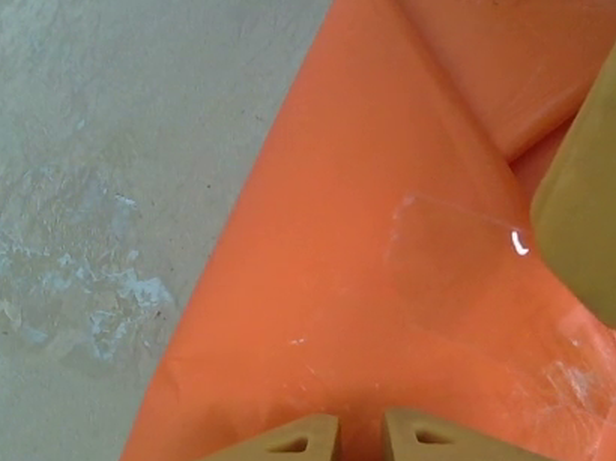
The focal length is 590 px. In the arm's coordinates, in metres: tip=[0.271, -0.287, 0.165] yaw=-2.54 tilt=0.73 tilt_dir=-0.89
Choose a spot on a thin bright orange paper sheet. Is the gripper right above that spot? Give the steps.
Thin bright orange paper sheet: pixel (376, 278)
Spot straight below the gripper: (359, 434)
Gap right in the image ~ 0.003 m
Gap up in the image ~ 0.025 m
Image right, in the arm's axes = (cos(yaw), sin(yaw)) = (cos(-2.54), sin(-2.54)) = (-0.824, -0.566)
Image up, in the arm's axes = (-sin(yaw), cos(yaw)) = (0.566, -0.824)
Move = gap right * image right + gap up * image up = 0.003 * (-0.824, -0.566) + 0.025 * (0.566, -0.824) = (0.012, -0.022) m
Target = tip + move = (0.271, -0.287) + (0.012, -0.022) = (0.283, -0.309) m
Length of the move = sqrt(0.012**2 + (-0.022)**2) = 0.025 m
Lined up (within 0.02 m)? 0.025 >= 0.02, so no
